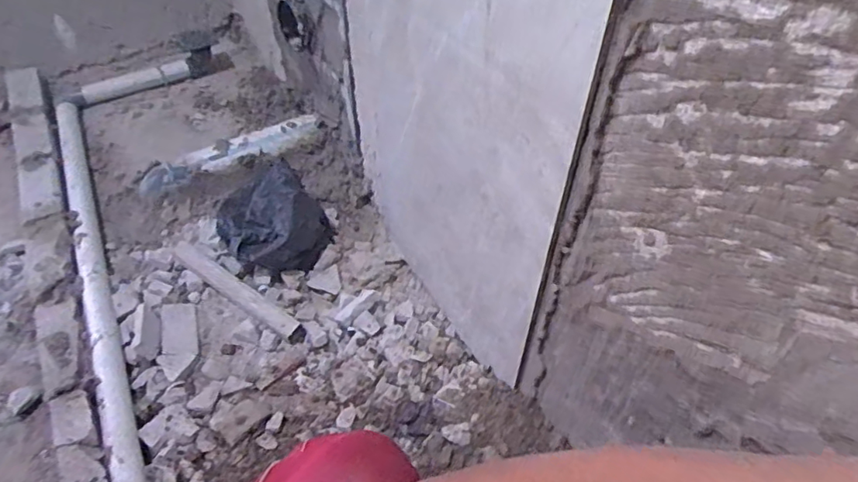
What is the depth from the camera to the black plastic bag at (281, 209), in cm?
120.7
